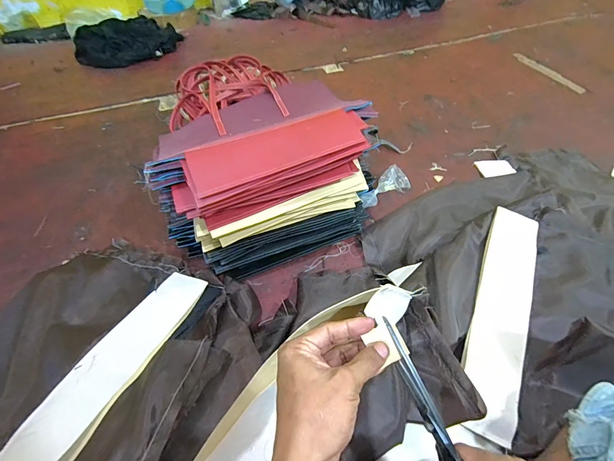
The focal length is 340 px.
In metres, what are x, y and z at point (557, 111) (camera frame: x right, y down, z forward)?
(0.828, -0.391, 1.102)

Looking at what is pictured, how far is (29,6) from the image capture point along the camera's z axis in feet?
6.675

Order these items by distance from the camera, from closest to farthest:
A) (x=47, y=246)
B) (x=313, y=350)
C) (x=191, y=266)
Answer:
1. (x=313, y=350)
2. (x=191, y=266)
3. (x=47, y=246)

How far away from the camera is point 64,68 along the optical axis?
162.5cm

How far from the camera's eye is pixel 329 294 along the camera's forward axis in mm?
637

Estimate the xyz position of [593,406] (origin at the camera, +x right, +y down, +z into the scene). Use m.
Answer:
(0.308, 0.189, 0.373)

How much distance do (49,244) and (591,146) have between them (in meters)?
1.484

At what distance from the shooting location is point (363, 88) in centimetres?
127.9

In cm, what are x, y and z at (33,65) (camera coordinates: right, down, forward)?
(-133.1, -80.7, 166.9)

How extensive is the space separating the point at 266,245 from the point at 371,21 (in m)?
1.676

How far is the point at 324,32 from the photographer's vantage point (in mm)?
1721

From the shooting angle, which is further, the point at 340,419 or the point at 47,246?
the point at 47,246

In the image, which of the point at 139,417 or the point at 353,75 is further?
the point at 353,75

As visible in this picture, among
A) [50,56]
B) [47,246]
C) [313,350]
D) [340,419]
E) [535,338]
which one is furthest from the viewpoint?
[50,56]

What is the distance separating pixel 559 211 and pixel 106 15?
2.303 metres

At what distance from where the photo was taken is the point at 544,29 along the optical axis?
1450mm

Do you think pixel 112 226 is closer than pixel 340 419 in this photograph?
No

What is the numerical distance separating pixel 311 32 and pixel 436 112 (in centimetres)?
99.8

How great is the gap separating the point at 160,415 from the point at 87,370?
138 millimetres

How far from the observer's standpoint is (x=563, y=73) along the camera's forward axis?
1.292 metres

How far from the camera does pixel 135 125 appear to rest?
1173 millimetres

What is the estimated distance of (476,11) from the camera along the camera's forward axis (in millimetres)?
1857

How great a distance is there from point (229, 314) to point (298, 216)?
0.715ft
